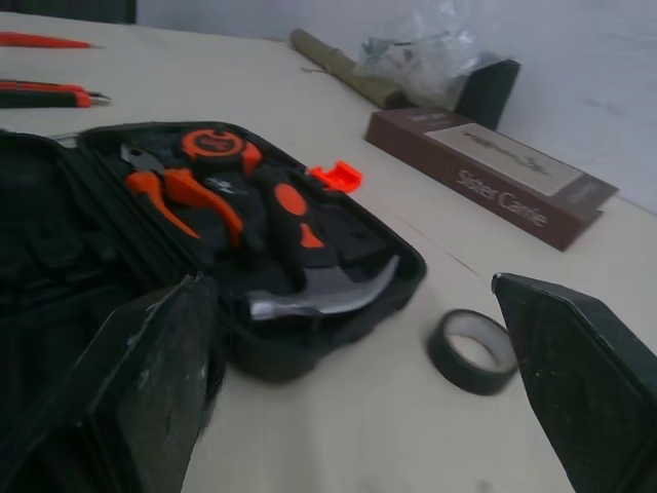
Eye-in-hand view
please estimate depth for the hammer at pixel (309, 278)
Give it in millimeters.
229 millimeters
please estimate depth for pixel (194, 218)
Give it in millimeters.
243 millimeters
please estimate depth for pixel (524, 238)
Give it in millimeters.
385 millimeters
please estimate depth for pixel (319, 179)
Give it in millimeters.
330 millimeters
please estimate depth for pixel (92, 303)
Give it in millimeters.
189 millimeters
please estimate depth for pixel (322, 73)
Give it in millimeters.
725 millimeters
